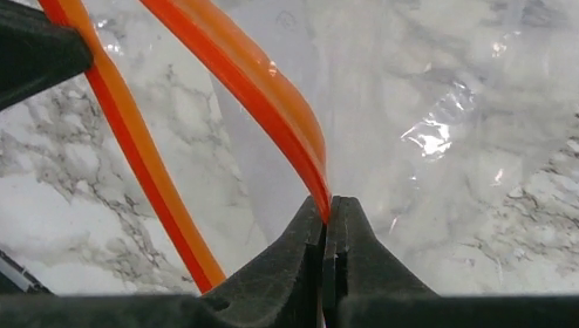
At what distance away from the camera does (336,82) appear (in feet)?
1.317

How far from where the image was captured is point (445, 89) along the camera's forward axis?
14.44 inches

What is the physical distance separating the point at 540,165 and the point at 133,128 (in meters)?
0.274

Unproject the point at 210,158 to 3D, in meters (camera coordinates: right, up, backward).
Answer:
(-0.064, 0.005, -0.432)

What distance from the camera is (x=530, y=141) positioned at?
33.7 cm

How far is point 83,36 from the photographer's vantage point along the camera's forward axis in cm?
17.0

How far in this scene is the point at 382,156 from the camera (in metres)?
0.376

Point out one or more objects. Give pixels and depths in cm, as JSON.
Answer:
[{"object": "zip-top bag", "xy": [442, 35], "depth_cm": 37.5}]

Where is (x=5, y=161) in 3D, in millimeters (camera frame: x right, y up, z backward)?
(-267, 4, -517)

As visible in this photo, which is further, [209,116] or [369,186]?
[209,116]

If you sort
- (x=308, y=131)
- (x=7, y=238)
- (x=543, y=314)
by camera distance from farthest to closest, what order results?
1. (x=7, y=238)
2. (x=308, y=131)
3. (x=543, y=314)

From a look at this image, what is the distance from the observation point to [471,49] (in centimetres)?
36.4

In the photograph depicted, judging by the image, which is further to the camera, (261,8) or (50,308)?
(261,8)

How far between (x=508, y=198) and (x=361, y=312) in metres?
0.336

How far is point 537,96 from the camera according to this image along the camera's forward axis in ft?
1.116

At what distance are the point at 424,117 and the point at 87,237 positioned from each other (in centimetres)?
30.5

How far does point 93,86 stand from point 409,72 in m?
0.260

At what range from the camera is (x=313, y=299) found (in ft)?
0.254
